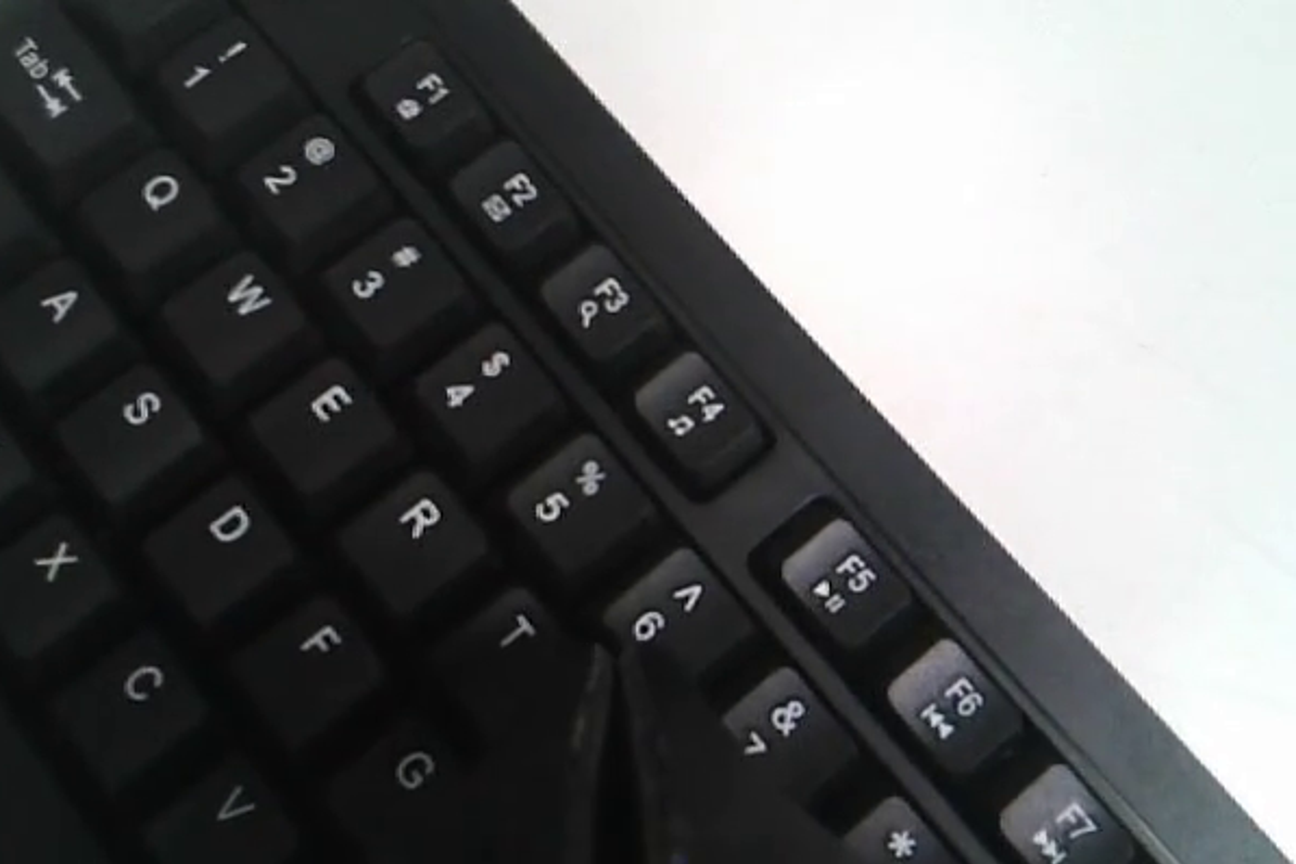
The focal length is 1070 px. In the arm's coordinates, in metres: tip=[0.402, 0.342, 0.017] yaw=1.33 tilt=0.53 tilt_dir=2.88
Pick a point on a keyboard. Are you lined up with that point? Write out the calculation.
Keyboard: at (337, 380)
Where the gripper would land: (610, 769)
Offset right in the picture ≈ -0.035 m
Offset up in the picture ≈ 0.048 m
Picture right, in the arm's axes = (cos(yaw), sin(yaw)) = (cos(1.33), sin(1.33)) = (0.238, 0.971)
Picture up, in the arm's axes = (-sin(yaw), cos(yaw)) = (-0.971, 0.238)
Move = offset right × picture right + offset up × picture up = -0.035 × (0.238, 0.971) + 0.048 × (-0.971, 0.238) = (-0.055, -0.023) m
New position = tip + move = (0.402, 0.342) + (-0.055, -0.023) = (0.347, 0.319) m
Distance to move = √((-0.055)² + (-0.023)²) = 0.060 m
Lined up (within 0.02 m)? 0.060 ≥ 0.02, so no
